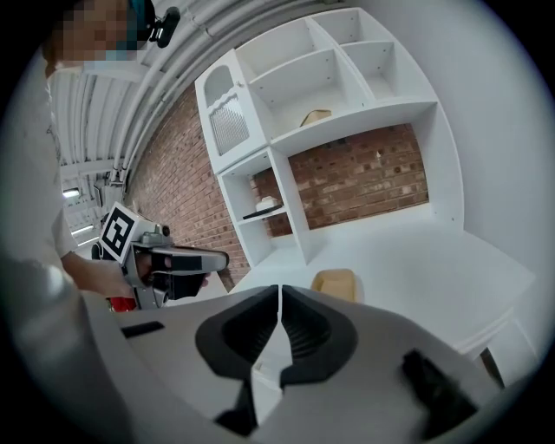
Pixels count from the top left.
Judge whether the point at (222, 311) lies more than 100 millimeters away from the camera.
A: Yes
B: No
B
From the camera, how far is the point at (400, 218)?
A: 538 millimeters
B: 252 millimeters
A
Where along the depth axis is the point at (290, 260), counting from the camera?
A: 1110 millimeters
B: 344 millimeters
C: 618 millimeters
C
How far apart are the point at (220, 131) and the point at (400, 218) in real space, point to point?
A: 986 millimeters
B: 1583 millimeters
A
